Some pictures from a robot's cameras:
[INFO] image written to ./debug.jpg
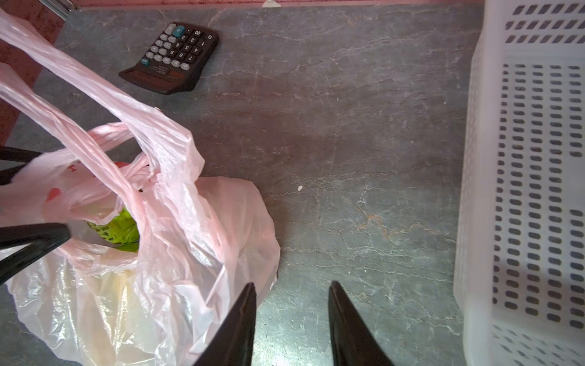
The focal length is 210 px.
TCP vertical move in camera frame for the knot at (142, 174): up
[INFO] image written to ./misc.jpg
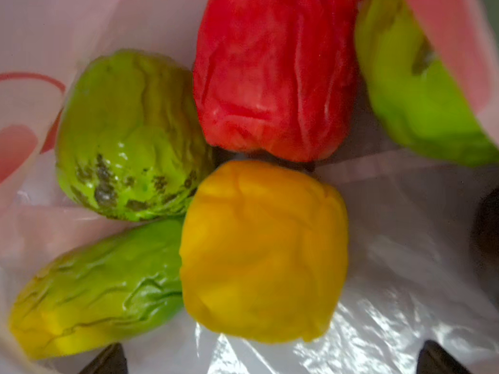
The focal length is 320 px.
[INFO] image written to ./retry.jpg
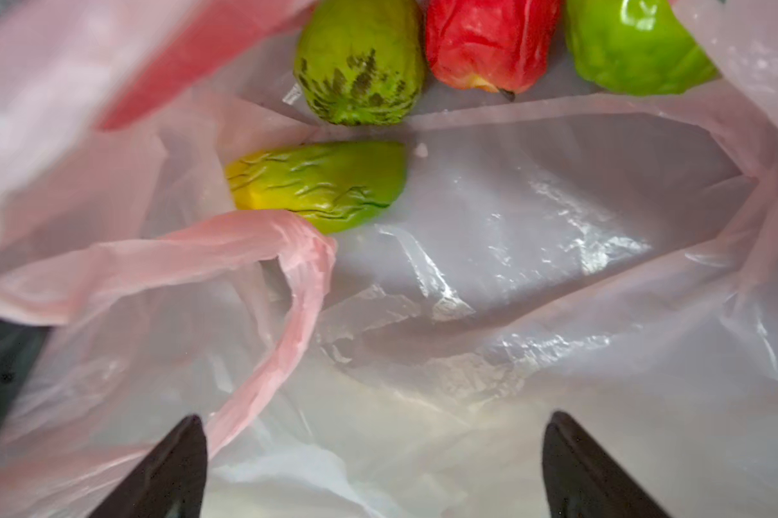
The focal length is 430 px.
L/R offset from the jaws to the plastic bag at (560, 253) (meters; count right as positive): 0.105
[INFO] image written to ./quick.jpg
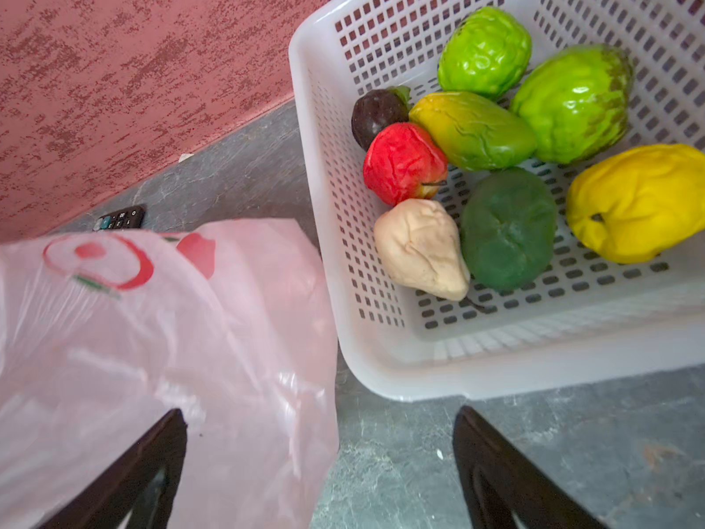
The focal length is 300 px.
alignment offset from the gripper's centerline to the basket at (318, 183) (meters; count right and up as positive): 0.005, 0.031
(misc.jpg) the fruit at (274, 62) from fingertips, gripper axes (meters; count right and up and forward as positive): 0.003, 0.072, 0.047
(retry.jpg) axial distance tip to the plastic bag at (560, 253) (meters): 0.132
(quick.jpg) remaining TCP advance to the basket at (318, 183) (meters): 0.172
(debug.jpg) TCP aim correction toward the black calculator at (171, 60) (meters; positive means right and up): -0.197, 0.098
